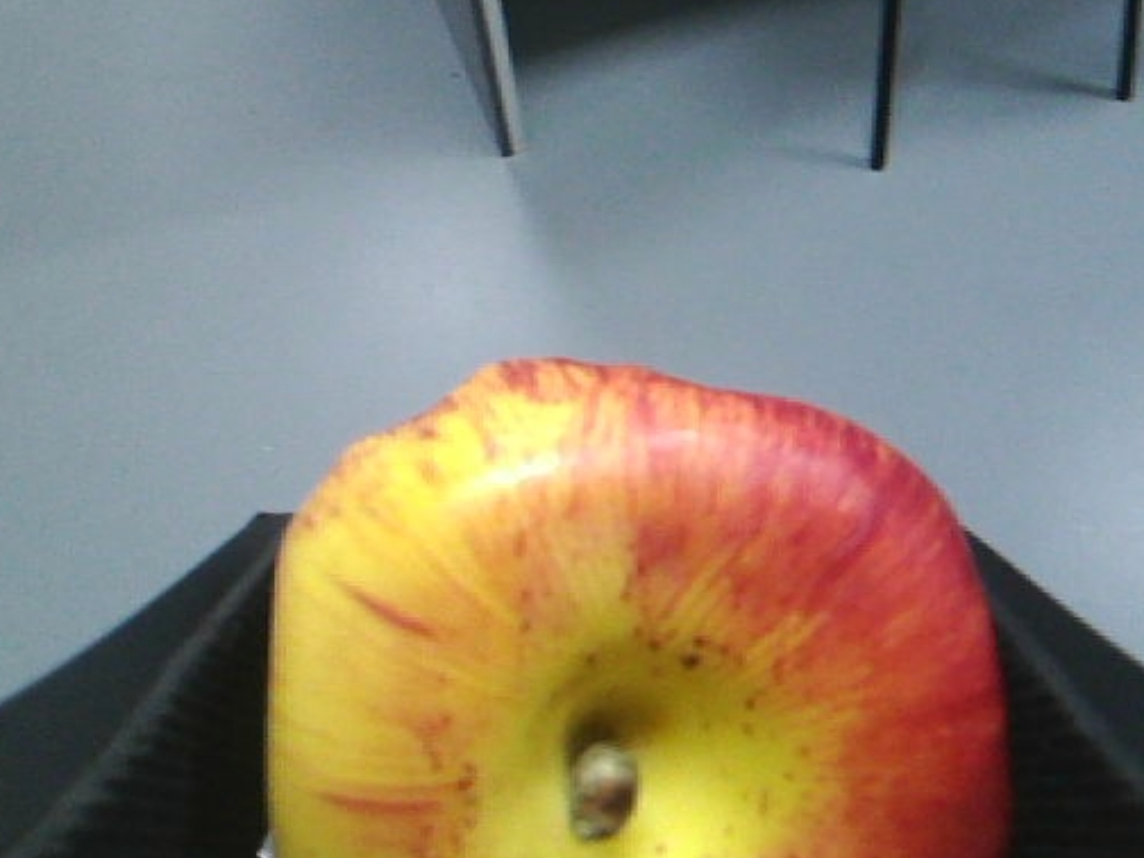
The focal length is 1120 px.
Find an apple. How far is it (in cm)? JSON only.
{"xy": [643, 654], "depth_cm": 8.8}
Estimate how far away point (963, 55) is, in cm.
157.3
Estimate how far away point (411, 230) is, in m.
1.438
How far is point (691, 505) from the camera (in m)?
0.088
